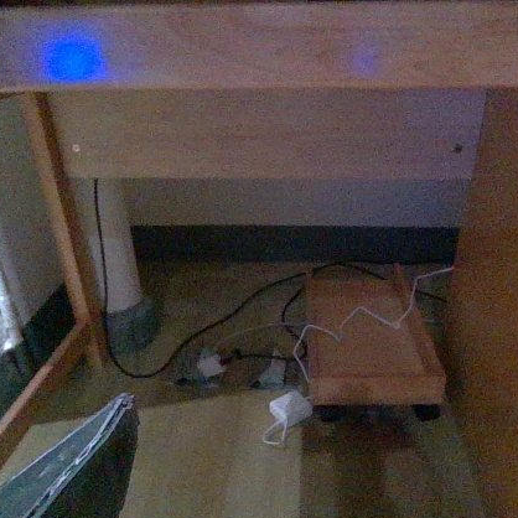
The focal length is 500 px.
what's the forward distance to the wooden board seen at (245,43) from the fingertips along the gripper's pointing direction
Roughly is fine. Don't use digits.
Twenty-four centimetres
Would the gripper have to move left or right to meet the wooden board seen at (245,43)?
Left
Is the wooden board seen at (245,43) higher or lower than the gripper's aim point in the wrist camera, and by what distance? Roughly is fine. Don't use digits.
Up by six centimetres
